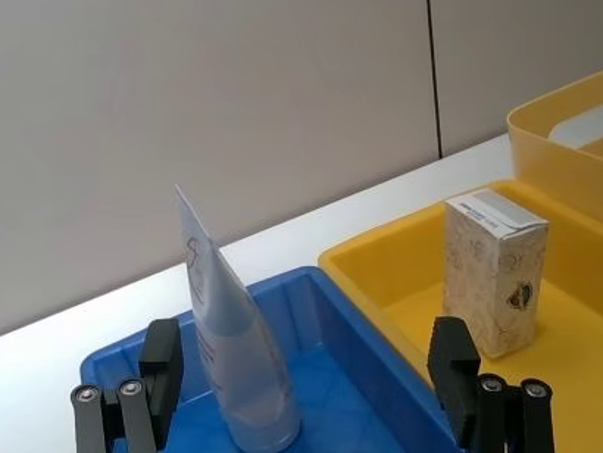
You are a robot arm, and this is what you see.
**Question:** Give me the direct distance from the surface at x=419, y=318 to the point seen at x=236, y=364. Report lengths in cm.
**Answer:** approx. 20.7 cm

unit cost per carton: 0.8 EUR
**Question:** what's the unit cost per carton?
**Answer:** 0.8 EUR

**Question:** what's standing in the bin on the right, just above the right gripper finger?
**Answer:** It's a pale patterned cardboard box with a white top.

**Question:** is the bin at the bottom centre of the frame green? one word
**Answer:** No

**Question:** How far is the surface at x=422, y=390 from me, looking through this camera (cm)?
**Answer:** approx. 27.6 cm

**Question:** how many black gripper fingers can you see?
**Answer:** There are two black gripper fingers.

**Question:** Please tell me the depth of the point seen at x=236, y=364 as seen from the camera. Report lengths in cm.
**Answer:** approx. 27.5 cm

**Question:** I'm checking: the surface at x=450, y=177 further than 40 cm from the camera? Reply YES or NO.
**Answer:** YES

